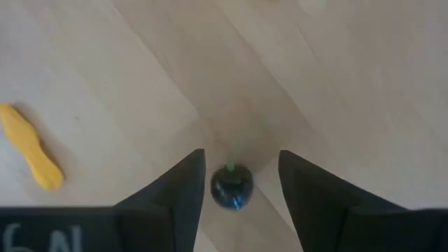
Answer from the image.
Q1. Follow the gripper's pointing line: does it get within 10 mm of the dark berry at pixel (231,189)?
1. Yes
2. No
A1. 2.

